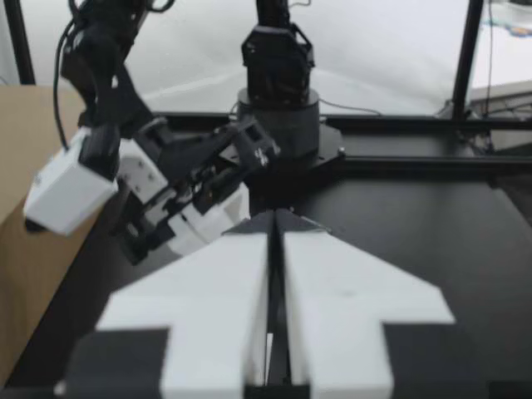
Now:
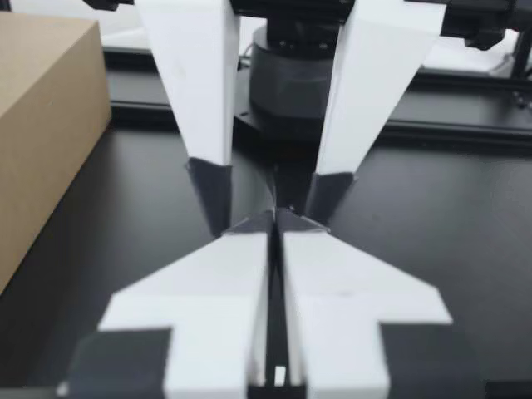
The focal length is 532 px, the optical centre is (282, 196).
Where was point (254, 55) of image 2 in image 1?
[239, 110]
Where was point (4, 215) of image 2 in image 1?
[55, 237]
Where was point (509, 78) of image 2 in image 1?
[452, 119]
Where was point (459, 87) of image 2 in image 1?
[410, 129]
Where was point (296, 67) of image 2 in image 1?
[273, 118]
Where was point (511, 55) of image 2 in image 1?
[451, 100]
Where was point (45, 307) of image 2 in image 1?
[88, 306]
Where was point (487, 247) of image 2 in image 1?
[430, 245]
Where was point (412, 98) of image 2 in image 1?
[372, 140]
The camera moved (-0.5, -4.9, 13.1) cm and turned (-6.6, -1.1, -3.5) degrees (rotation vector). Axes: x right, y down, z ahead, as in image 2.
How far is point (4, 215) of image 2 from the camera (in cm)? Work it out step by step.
Same point in image 1: (55, 237)
Lens distortion: small
With the camera's turn undone = (55, 237) rotated by (6.6, 1.1, 3.5) degrees = (67, 162)
Disparity in x = 67 - 4 = 63 px
Pixels from centre = 67 - 282 = -215 px
Depth = (focal length · move right - pixels from centre · move ahead) / disparity = (532 · (-0.5) - (-215) · 13.1) / 63 = (-266 - (-2816.5)) / 63 = 2550.5 / 63 = 40.5 cm
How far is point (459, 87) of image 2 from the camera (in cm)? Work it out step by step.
Same point in image 1: (410, 129)
Lens distortion: small
With the camera's turn undone = (410, 129) rotated by (6.6, 1.1, 3.5) degrees = (430, 74)
Disparity in x = 430 - 459 = -29 px
Pixels from centre = 430 - 282 = 148 px
Depth = (focal length · move right - pixels from centre · move ahead) / disparity = (532 · (-0.5) - 148 · 13.1) / (-29) = (-266 - 1938.8) / (-29) = -2204.8 / (-29) = 76.0 cm
